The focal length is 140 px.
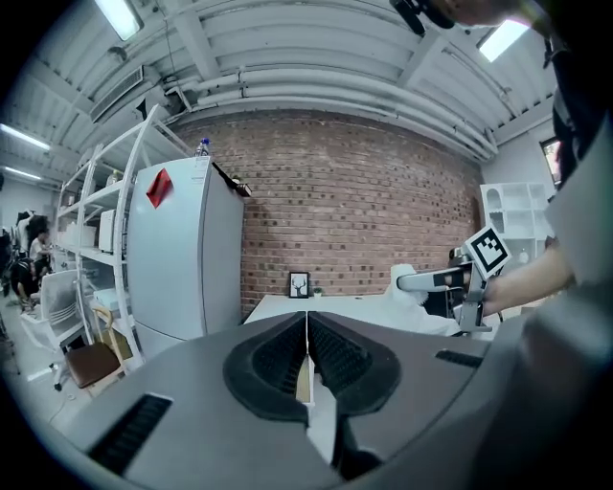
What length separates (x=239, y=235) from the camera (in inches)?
40.11

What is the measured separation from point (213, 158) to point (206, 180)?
910 millimetres

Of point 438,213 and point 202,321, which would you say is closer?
point 202,321

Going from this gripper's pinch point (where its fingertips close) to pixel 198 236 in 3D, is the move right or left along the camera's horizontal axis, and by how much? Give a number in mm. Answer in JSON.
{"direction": "left", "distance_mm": 448}

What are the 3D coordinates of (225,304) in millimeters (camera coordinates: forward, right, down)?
(772, -481, 367)

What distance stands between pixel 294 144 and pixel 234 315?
1.488m

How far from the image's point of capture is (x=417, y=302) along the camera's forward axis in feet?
0.702

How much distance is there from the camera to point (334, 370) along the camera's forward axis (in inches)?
2.61

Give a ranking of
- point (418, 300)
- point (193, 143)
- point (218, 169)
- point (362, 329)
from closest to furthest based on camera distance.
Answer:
point (362, 329) → point (418, 300) → point (218, 169) → point (193, 143)

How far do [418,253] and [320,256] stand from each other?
0.973 m

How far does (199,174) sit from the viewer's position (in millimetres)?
511

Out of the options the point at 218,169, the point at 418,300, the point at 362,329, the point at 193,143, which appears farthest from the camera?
the point at 193,143

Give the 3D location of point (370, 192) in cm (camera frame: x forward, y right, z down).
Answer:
(119.2, 57.1, -45.3)

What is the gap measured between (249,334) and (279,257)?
1.082 meters

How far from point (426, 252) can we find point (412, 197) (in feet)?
1.855

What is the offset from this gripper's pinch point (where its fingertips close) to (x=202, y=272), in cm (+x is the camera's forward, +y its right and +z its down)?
(44.8, -46.3, 7.3)

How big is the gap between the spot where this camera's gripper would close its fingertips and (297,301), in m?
0.970

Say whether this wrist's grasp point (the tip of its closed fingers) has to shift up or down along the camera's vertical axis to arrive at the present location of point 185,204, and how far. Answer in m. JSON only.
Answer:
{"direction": "up", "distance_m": 0.221}

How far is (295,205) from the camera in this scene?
1150 mm

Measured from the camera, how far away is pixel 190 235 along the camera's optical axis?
50.5 centimetres

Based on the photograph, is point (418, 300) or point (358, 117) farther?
point (358, 117)

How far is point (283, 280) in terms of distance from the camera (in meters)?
1.129

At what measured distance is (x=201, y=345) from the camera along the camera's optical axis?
0.050 meters

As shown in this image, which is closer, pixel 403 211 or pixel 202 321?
pixel 202 321

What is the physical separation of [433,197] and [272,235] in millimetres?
1707

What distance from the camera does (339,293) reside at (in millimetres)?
1151

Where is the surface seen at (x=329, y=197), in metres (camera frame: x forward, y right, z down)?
(1.168, 0.192, -0.384)
